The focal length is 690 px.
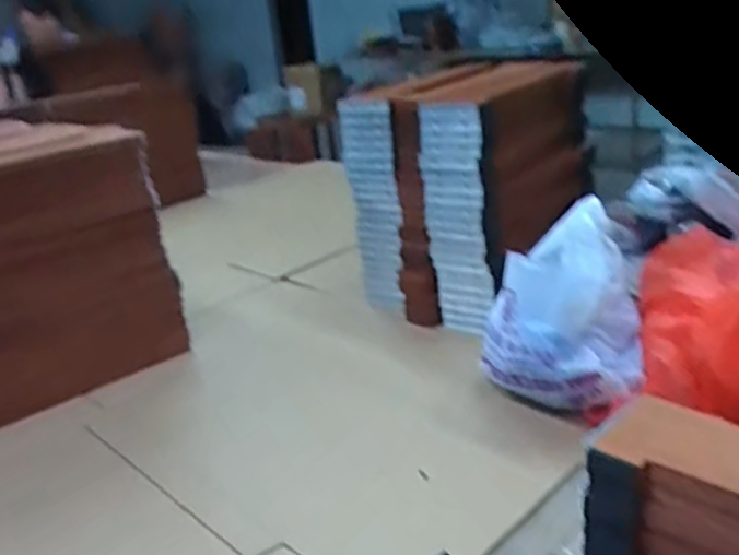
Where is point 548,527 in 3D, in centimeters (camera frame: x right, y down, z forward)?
(15.6, 21.8, 60.6)

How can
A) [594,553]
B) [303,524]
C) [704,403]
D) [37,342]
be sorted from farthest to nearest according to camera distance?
[37,342] → [303,524] → [704,403] → [594,553]

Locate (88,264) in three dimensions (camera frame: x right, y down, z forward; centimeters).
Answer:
(-34.6, -1.5, 85.5)

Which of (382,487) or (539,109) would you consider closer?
(382,487)

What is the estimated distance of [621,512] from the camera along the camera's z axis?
1.435 ft

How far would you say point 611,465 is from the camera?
432 mm

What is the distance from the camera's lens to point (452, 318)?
96.1cm

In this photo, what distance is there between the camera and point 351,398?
2.991ft

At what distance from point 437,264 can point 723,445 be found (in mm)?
547

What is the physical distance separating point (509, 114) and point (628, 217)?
21.2 centimetres

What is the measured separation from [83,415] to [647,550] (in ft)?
2.167

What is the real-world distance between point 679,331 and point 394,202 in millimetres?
463

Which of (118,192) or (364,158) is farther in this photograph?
(364,158)

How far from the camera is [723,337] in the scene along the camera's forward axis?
59.5 cm

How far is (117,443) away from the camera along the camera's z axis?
0.864 meters

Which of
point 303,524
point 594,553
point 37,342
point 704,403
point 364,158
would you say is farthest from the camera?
point 364,158

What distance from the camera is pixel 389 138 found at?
96.4 centimetres

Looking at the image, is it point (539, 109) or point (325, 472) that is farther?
point (539, 109)

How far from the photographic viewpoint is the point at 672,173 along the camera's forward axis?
2.602 ft

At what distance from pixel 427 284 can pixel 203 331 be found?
1.117ft

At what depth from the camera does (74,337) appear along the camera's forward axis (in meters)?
0.890

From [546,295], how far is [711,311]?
0.150m

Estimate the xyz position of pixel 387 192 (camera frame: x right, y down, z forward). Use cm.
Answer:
(2.6, -12.3, 100.9)
